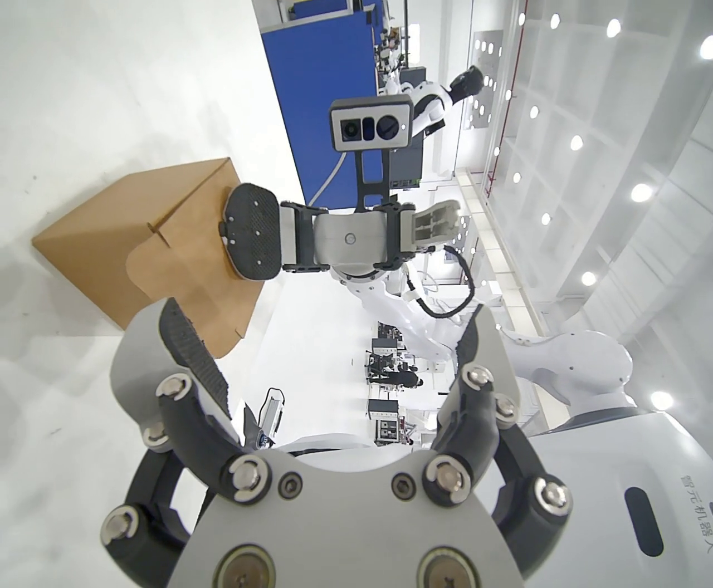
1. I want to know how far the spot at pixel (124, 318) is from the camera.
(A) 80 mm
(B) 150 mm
(B) 150 mm
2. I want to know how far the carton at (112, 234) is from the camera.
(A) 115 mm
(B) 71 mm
(A) 115 mm
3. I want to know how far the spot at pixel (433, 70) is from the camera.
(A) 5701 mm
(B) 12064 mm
(A) 5701 mm
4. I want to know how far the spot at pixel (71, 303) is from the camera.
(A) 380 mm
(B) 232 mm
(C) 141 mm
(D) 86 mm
(C) 141 mm
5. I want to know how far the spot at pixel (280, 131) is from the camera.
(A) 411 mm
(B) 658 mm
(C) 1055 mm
(A) 411 mm
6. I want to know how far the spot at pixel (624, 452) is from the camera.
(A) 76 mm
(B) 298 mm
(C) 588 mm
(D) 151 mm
(B) 298 mm
